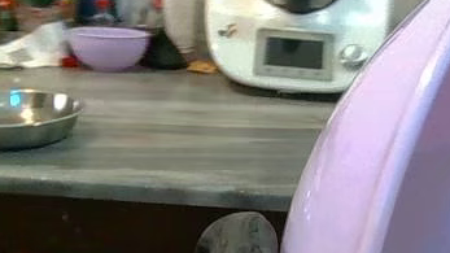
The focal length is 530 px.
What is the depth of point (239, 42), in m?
0.827
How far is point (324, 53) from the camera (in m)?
0.818
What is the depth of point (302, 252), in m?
0.073
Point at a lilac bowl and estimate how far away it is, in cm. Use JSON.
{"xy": [105, 48], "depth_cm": 89.0}
